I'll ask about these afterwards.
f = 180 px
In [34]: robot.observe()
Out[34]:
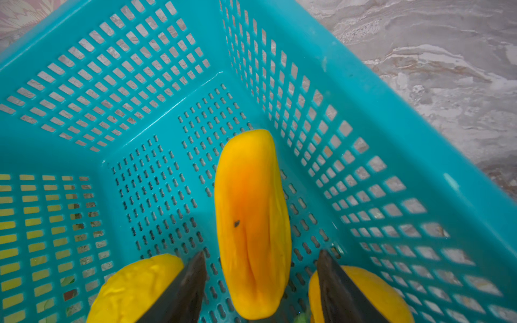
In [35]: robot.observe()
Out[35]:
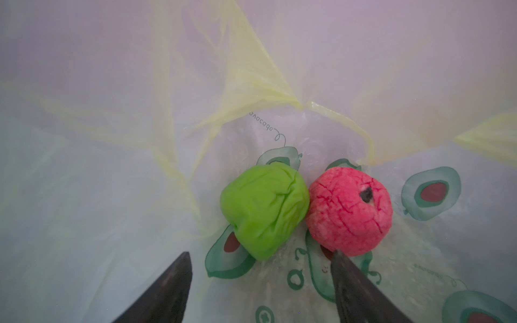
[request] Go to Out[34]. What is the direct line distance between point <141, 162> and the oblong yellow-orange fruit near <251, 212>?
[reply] 16.2 centimeters
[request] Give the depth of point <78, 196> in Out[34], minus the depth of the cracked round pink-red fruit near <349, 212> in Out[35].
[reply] 4.6 centimeters
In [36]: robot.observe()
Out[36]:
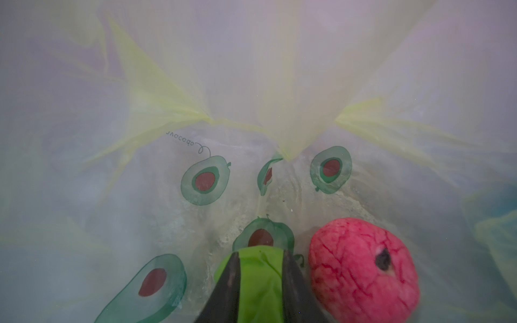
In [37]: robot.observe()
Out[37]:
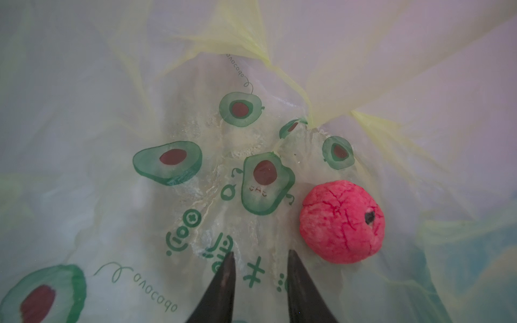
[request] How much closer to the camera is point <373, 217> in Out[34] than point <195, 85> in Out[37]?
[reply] 11.1 centimeters
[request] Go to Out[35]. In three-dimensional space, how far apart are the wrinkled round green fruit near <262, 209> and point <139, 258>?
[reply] 13.4 centimeters
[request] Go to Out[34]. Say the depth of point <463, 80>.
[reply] 16.6 centimeters
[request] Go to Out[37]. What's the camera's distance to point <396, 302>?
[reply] 19.0 centimeters
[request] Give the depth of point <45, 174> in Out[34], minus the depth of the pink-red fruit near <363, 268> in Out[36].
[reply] 5.8 centimeters
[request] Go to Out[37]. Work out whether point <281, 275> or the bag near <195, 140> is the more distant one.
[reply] The bag near <195, 140>
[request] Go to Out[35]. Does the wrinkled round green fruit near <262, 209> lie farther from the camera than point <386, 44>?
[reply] No
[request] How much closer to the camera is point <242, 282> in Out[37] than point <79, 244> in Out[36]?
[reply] 2.4 centimeters
